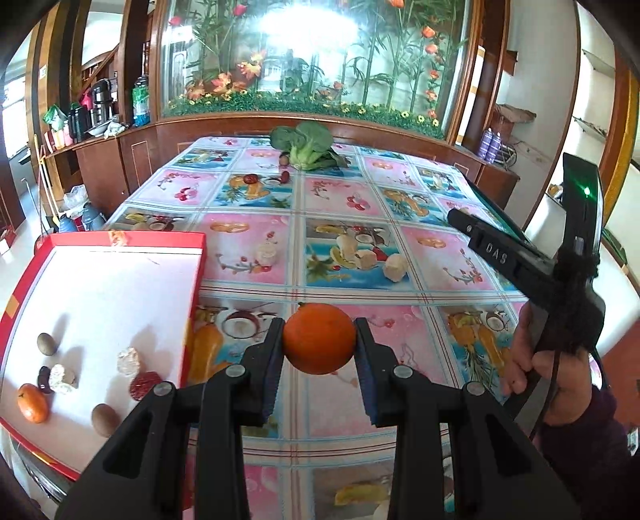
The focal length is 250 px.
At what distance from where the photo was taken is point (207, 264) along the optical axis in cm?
25.6

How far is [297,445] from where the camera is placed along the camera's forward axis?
0.450 ft

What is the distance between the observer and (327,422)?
15.3cm

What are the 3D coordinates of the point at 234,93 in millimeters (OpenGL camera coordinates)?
(-449, 921, -1046)

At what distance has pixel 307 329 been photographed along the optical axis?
0.10 meters

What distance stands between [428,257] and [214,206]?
32.0 cm

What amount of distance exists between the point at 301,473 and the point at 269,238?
255 millimetres

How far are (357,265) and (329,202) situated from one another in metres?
0.15

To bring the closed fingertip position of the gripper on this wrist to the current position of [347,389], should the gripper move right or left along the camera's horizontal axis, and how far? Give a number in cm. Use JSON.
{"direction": "right", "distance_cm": 2.3}

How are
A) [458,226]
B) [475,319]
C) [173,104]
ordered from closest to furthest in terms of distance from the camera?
[458,226] → [475,319] → [173,104]

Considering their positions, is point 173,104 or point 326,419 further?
point 173,104

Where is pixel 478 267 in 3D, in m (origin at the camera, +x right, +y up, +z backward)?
(0.245, -0.005, -0.319)

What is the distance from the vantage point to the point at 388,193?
1.493 feet

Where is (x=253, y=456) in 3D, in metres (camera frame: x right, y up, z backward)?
(-0.044, -0.131, -0.125)

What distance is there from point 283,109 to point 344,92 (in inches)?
13.99

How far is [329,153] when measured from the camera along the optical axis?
47.1 cm

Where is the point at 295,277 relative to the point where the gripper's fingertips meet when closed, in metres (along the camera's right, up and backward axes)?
(-0.023, 0.020, -0.129)

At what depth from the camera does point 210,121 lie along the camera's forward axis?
1.07 meters

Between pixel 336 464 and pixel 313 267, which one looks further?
pixel 313 267

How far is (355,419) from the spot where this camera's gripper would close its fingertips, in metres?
0.09

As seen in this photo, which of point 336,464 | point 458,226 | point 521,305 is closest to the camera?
point 336,464

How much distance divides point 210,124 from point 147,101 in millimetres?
446

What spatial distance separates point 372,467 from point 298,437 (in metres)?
0.06

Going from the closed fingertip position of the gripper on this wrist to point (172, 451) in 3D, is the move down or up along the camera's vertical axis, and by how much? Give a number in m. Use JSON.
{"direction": "down", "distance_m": 0.019}

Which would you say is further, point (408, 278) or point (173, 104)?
point (173, 104)

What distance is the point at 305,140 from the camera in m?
0.44

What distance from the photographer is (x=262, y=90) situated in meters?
1.08
